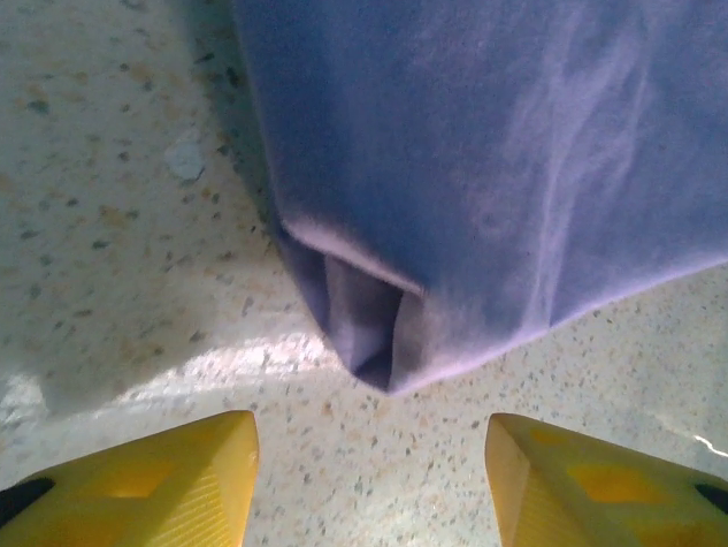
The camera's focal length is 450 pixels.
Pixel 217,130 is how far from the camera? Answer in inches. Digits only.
3.7

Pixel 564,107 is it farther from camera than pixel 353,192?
yep

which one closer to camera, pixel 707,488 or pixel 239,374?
pixel 707,488

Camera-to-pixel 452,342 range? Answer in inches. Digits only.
3.9

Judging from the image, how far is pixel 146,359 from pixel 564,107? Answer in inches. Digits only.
4.7

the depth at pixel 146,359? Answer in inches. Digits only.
4.0

